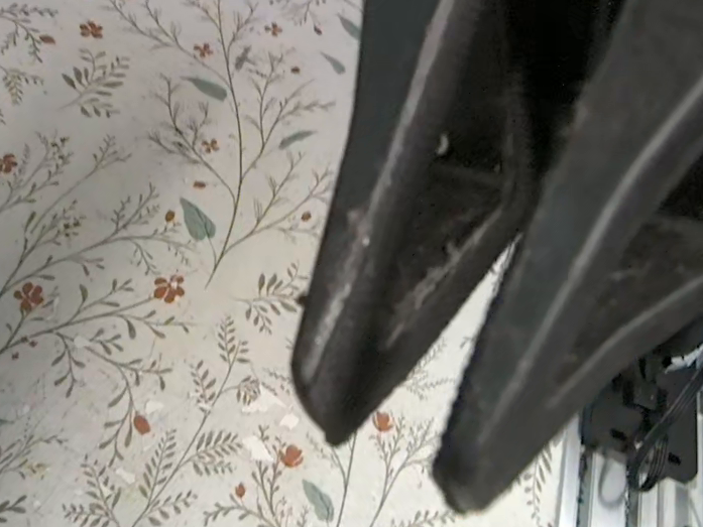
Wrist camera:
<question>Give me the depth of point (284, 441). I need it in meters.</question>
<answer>0.360 m</answer>
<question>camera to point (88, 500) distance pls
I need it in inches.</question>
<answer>12.4 in</answer>
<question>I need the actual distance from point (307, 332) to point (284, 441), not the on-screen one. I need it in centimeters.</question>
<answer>28.8 cm</answer>
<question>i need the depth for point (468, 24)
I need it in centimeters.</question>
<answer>9.7 cm</answer>
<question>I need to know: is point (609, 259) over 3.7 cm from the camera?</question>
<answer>Yes</answer>
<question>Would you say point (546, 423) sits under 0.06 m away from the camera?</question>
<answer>No</answer>
